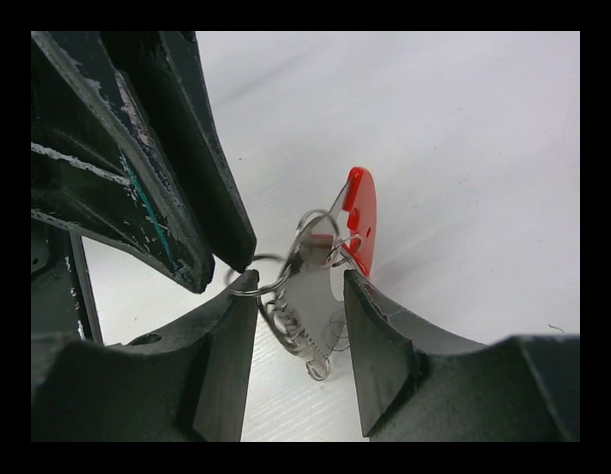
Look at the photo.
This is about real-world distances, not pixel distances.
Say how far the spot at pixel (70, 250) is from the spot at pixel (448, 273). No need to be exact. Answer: 34 centimetres
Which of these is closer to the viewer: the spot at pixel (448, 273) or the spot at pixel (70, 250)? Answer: The spot at pixel (448, 273)
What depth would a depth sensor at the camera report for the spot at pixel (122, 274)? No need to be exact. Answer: 30 centimetres
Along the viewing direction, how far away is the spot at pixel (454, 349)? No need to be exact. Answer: 6 centimetres
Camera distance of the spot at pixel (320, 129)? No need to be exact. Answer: 31 centimetres
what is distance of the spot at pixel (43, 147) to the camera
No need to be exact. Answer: 10 centimetres
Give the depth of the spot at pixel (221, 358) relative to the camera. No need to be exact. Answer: 8 centimetres
